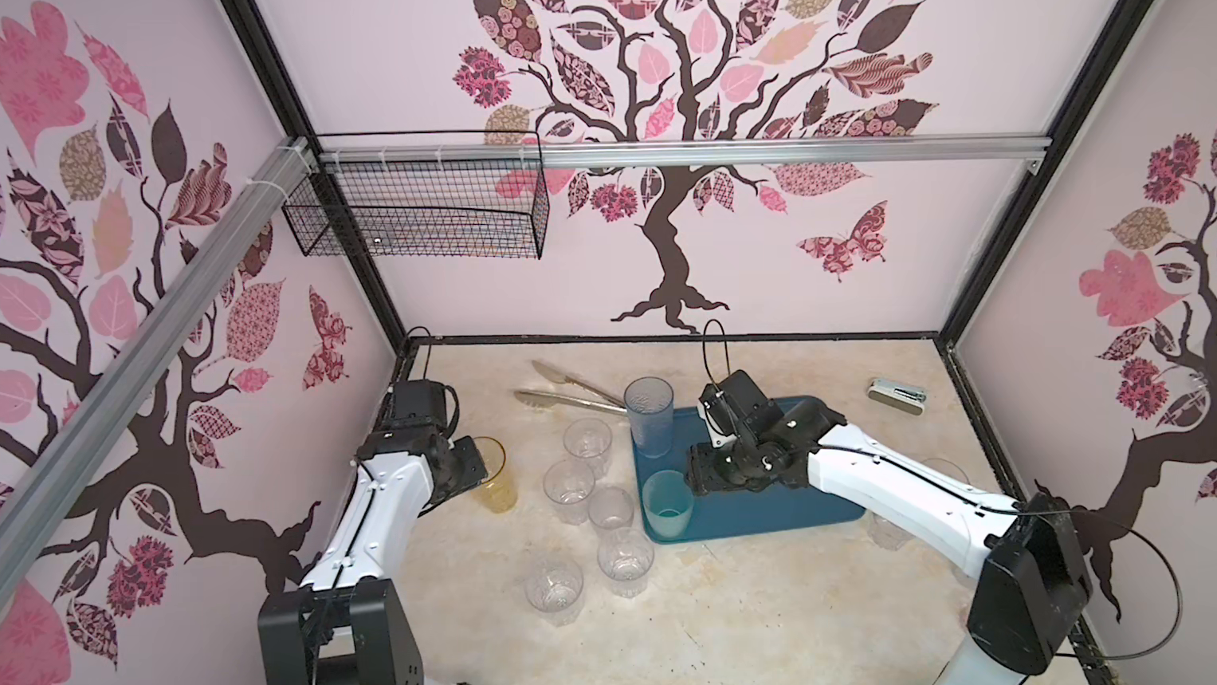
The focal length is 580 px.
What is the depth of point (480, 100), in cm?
88.7
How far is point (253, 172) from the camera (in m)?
0.818
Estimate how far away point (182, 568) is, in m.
0.694
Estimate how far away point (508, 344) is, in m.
1.251
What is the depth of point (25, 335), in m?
0.521
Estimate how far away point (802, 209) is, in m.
1.063
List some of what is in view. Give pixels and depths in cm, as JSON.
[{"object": "tall frosted blue cup", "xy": [649, 399], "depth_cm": 101.2}, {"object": "clear ribbed short glass", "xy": [554, 586], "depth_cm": 88.6}, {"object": "metal tongs", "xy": [577, 392], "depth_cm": 113.7}, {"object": "small white black device", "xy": [910, 399], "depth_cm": 110.7}, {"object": "black wire basket", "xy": [486, 210], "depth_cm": 82.2}]
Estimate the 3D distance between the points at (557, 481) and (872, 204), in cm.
75.3
